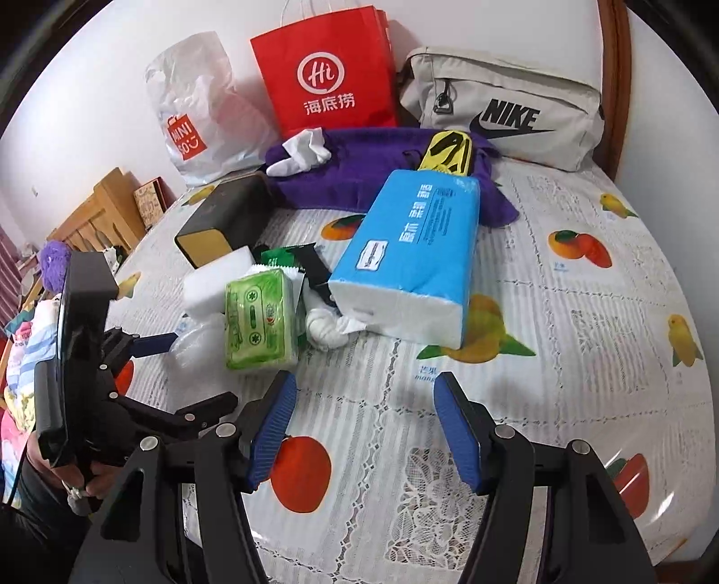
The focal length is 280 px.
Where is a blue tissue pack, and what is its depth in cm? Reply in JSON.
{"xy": [403, 274], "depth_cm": 16.6}
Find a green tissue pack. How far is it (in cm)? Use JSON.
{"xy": [260, 337], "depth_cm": 18.9}
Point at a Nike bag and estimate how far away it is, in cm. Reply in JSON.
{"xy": [538, 116], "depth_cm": 28.9}
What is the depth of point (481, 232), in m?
0.263
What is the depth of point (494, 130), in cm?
33.5
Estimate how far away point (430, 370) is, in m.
0.185
